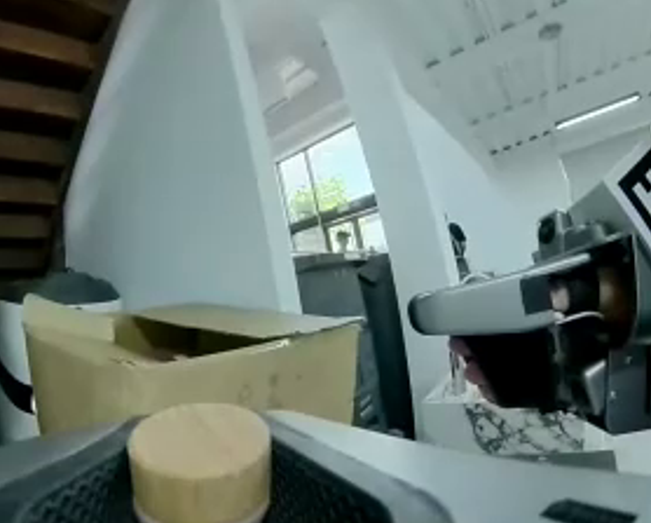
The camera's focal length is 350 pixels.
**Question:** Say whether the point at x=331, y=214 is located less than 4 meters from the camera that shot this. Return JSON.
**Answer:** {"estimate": false}

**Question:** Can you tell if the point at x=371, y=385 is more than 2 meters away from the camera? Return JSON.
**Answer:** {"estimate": false}

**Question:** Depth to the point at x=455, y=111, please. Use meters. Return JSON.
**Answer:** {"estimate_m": 4.07}

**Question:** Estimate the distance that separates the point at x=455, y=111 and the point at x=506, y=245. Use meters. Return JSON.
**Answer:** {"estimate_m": 3.02}

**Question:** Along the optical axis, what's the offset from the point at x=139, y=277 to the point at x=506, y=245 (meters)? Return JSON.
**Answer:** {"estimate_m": 4.89}

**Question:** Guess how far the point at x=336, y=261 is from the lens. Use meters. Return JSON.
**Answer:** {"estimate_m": 1.43}

